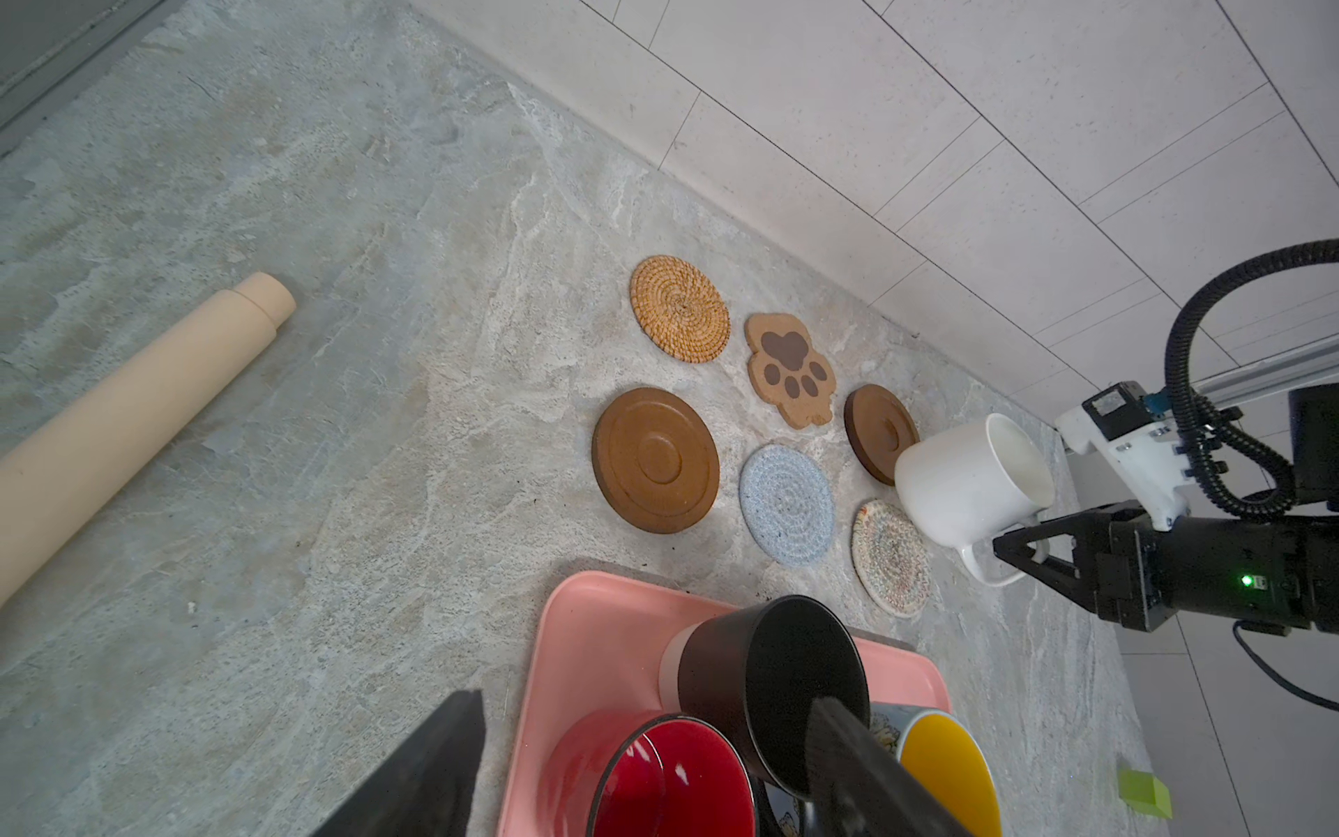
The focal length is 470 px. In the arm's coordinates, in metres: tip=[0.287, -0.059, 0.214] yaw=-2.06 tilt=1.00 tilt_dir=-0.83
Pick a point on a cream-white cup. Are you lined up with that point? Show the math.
Cream-white cup: pixel (967, 479)
Going straight down, the gripper lands at: (466, 699)
Gap right in the image ≈ 0.357 m
Gap up in the image ≈ 0.147 m
Image right, in the arm's axes = (cos(yaw), sin(yaw)) = (cos(-2.06), sin(-2.06)) = (-0.470, -0.883)
Image up, in the arm's axes = (-sin(yaw), cos(yaw)) = (0.883, -0.470)
Move = gap right * image right + gap up * image up = 0.357 * (-0.470, -0.883) + 0.147 * (0.883, -0.470) = (-0.038, -0.384) m
Target = tip + move = (0.287, -0.059) + (-0.038, -0.384) = (0.249, -0.443) m
Length of the move = sqrt((-0.038)^2 + (-0.384)^2) = 0.386 m
Lined up (within 0.02 m)? 0.386 >= 0.02, so no
